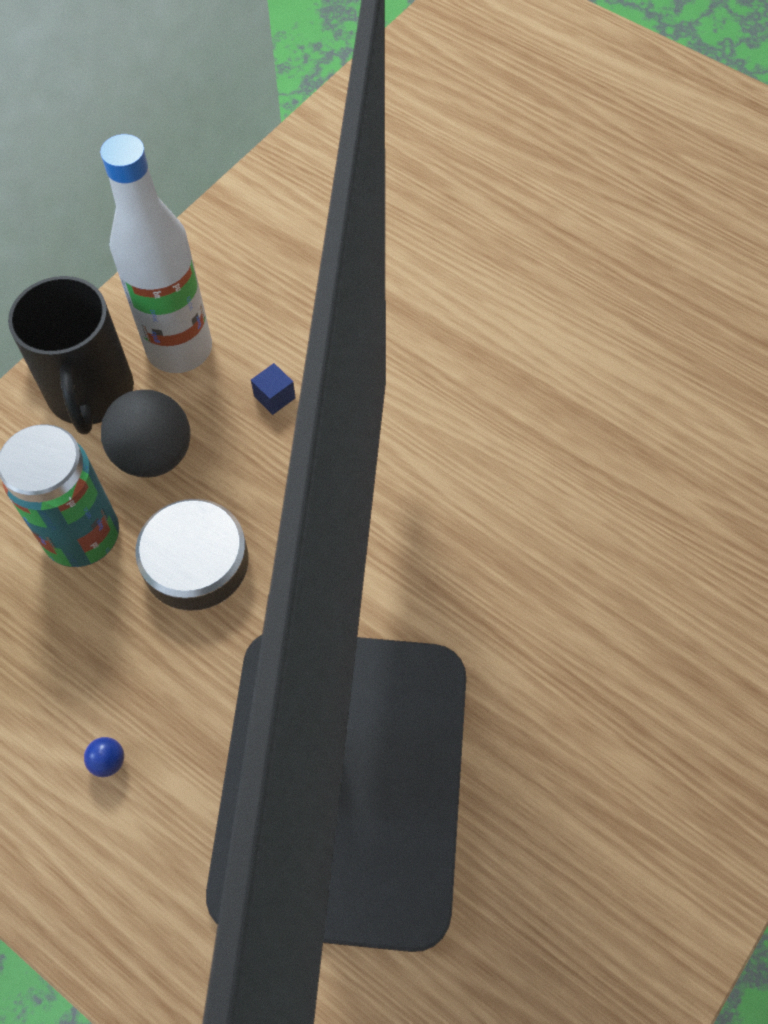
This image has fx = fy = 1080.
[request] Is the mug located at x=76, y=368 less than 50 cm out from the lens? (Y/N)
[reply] N
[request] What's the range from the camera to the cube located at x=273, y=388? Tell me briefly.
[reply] About 91.1 cm.
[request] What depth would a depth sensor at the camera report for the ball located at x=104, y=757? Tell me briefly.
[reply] Around 76.5 cm.
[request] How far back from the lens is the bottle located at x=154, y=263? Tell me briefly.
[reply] Depth: 82.5 cm.
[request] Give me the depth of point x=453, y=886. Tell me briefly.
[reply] I'd estimate 74.3 cm.
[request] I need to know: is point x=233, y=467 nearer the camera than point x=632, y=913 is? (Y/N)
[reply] N
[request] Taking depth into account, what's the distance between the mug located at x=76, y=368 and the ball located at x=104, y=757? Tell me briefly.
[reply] About 30.6 cm, straight-line.
